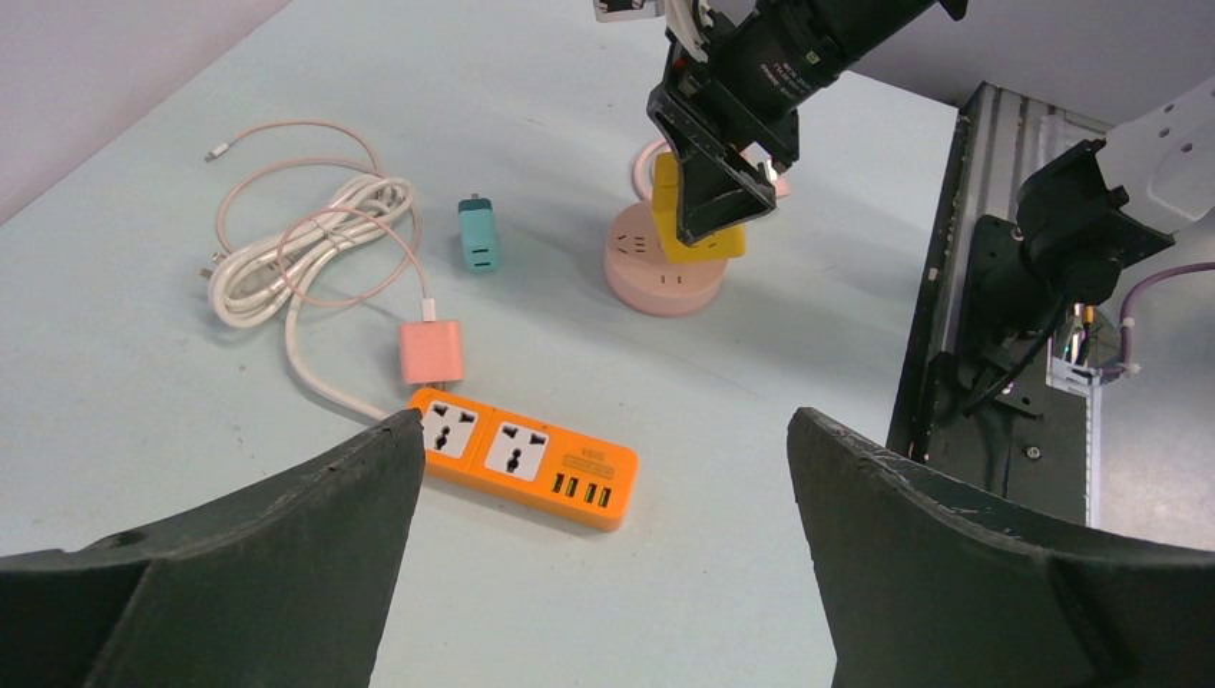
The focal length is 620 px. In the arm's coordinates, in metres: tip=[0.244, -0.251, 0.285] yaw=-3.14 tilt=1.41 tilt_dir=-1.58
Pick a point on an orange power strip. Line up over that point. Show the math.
Orange power strip: pixel (499, 452)
Where the gripper would land: (580, 600)
Offset right in the image ~ -0.056 m
Offset up in the image ~ 0.085 m
Image right, in the arm's axes = (cos(yaw), sin(yaw)) = (cos(-3.14), sin(-3.14)) = (-1.000, -0.002)
Image up, in the arm's axes = (-sin(yaw), cos(yaw)) = (0.002, -1.000)
Move = offset right * image right + offset up * image up = -0.056 * (-1.000, -0.002) + 0.085 * (0.002, -1.000) = (0.056, -0.085) m
Goal = tip + move = (0.244, -0.251) + (0.056, -0.085) = (0.300, -0.336) m
Distance to move = sqrt(0.056**2 + (-0.085)**2) = 0.102 m
Lined up already (within 0.02 m)? 0.102 >= 0.02, so no
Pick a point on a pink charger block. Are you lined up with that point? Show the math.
Pink charger block: pixel (431, 350)
Where the gripper would land: (580, 600)
Offset right in the image ~ -0.108 m
Offset up in the image ~ 0.156 m
Image right, in the arm's axes = (cos(yaw), sin(yaw)) = (cos(-3.14), sin(-3.14)) = (-1.000, -0.002)
Image up, in the arm's axes = (-sin(yaw), cos(yaw)) = (0.002, -1.000)
Move = offset right * image right + offset up * image up = -0.108 * (-1.000, -0.002) + 0.156 * (0.002, -1.000) = (0.108, -0.156) m
Goal = tip + move = (0.244, -0.251) + (0.108, -0.156) = (0.352, -0.407) m
Distance to move = sqrt(0.108**2 + (-0.156)**2) = 0.190 m
Lined up (within 0.02 m)? 0.190 >= 0.02, so no
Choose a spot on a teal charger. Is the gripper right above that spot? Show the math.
Teal charger: pixel (479, 230)
Where the gripper would land: (580, 600)
Offset right in the image ~ -0.086 m
Offset up in the image ~ 0.262 m
Image right, in the arm's axes = (cos(yaw), sin(yaw)) = (cos(-3.14), sin(-3.14)) = (-1.000, -0.002)
Image up, in the arm's axes = (-sin(yaw), cos(yaw)) = (0.002, -1.000)
Move = offset right * image right + offset up * image up = -0.086 * (-1.000, -0.002) + 0.262 * (0.002, -1.000) = (0.087, -0.262) m
Goal = tip + move = (0.244, -0.251) + (0.087, -0.262) = (0.331, -0.513) m
Distance to move = sqrt(0.087**2 + (-0.262)**2) = 0.276 m
Lined up (within 0.02 m)? 0.276 >= 0.02, so no
